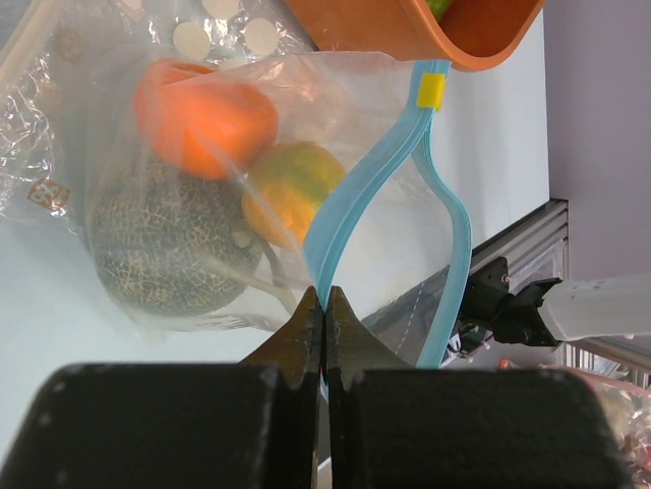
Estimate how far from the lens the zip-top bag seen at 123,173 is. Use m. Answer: It's roughly 0.296 metres from the lens.
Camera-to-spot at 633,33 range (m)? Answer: That's 0.570 metres.
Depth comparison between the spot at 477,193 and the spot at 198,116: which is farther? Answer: The spot at 477,193 is farther.
